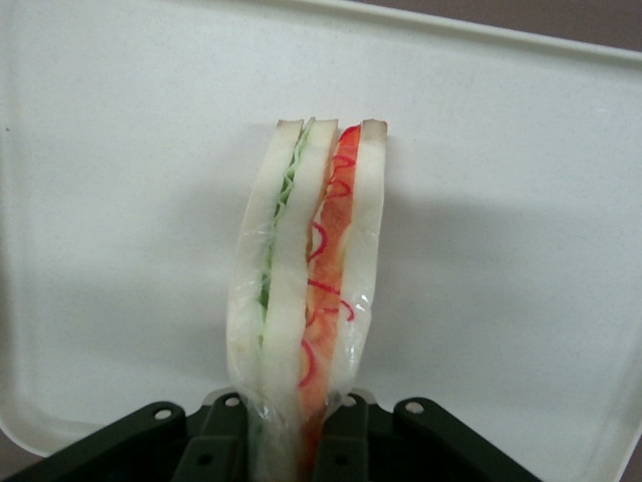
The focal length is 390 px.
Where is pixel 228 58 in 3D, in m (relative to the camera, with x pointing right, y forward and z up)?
(-0.045, 0.182, 0.088)

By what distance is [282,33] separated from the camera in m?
0.179

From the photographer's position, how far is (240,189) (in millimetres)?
200

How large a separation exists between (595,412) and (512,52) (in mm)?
217

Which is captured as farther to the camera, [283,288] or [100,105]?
[100,105]

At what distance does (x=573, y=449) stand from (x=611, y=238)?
14.0 cm

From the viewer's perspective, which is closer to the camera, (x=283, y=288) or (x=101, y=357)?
(x=283, y=288)

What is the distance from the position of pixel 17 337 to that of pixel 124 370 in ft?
0.202

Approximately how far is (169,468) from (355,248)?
7.8 centimetres

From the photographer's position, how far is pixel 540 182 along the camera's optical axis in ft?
0.652

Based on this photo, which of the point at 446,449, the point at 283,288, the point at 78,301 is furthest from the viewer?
the point at 78,301

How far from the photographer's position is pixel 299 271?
0.126 metres

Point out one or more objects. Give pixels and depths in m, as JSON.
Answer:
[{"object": "sandwich", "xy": [306, 291], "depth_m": 0.122}, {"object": "tray", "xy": [522, 201], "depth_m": 0.202}]

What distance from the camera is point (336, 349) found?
0.115m

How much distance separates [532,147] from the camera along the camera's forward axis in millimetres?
194

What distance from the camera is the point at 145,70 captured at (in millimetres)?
183

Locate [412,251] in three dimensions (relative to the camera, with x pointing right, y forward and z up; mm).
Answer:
(48, 208, -3)

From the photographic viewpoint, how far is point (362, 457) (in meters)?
0.087
